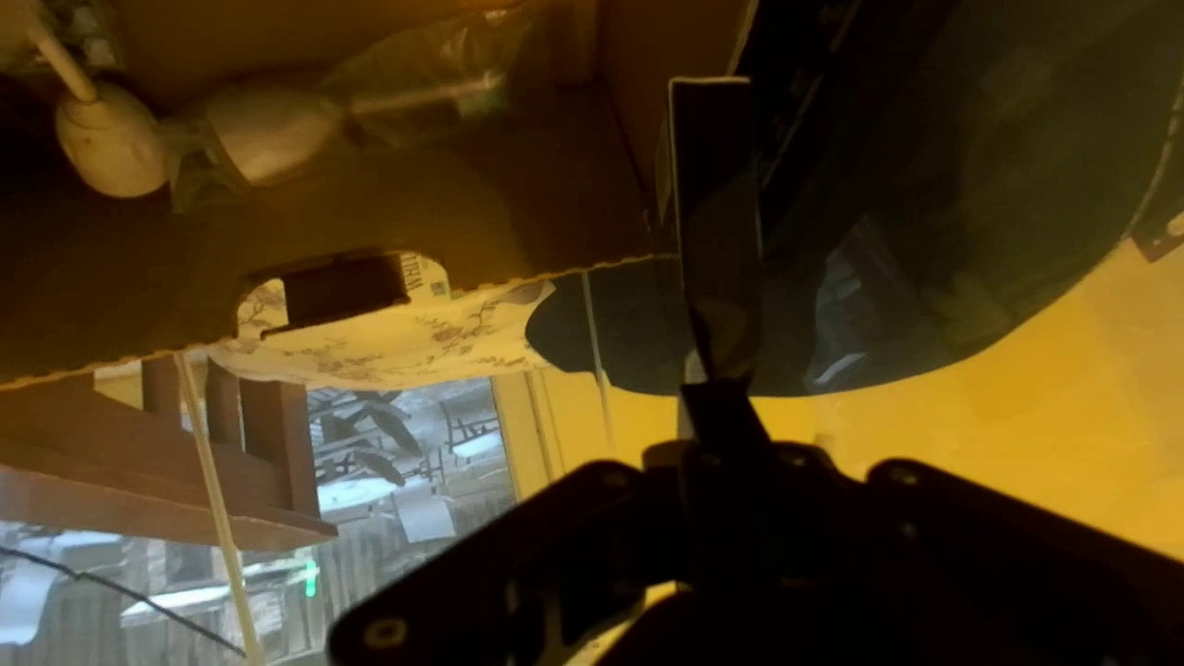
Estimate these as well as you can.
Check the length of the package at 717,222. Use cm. Maybe 7.3 cm.
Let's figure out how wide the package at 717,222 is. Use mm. The package at 717,222: about 20 mm.
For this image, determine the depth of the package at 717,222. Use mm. I'd say 165 mm.
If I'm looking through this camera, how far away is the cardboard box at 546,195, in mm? The cardboard box at 546,195 sits about 309 mm away.
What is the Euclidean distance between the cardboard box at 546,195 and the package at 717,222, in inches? Somewhere around 6.2 in.
